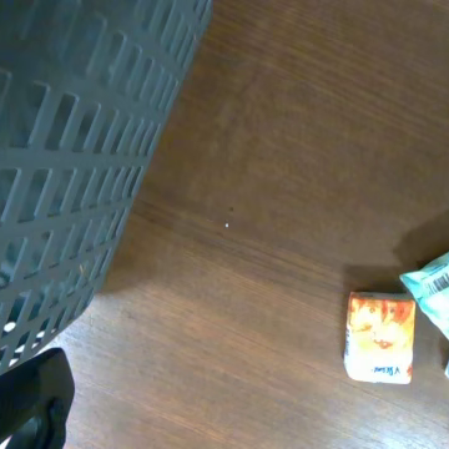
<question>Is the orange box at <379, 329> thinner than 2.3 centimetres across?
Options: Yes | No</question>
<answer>No</answer>
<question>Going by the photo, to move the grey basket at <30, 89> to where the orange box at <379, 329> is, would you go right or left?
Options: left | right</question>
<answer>right</answer>
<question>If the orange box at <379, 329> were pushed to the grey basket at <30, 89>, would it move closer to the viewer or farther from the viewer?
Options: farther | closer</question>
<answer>closer</answer>
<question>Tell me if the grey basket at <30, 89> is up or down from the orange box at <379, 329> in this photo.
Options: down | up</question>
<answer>up</answer>
